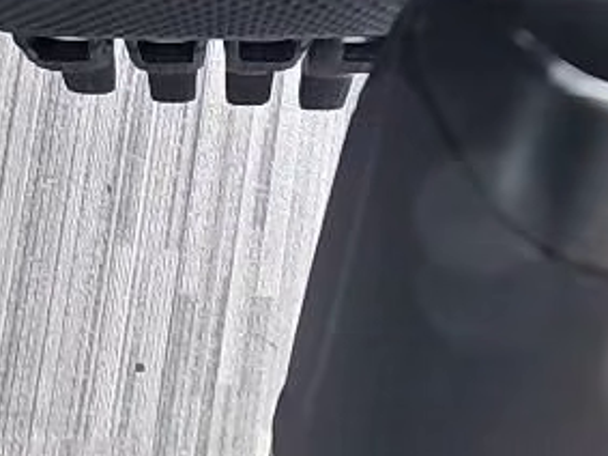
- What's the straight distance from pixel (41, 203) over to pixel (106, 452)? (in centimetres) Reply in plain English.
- The distance separating pixel (41, 203) and pixel (106, 452) is roughly 25.8 cm.
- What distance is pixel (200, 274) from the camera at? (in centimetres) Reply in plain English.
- Seen from the camera, pixel (200, 274) lies at a depth of 67.8 cm.
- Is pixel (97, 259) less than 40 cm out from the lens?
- Nope
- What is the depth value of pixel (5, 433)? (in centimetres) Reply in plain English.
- In camera coordinates, pixel (5, 433) has a depth of 58.8 cm.
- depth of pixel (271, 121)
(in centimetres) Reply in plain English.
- The distance between the lens and pixel (271, 121) is 70.3 cm.
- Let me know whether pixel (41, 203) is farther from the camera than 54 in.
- Nope
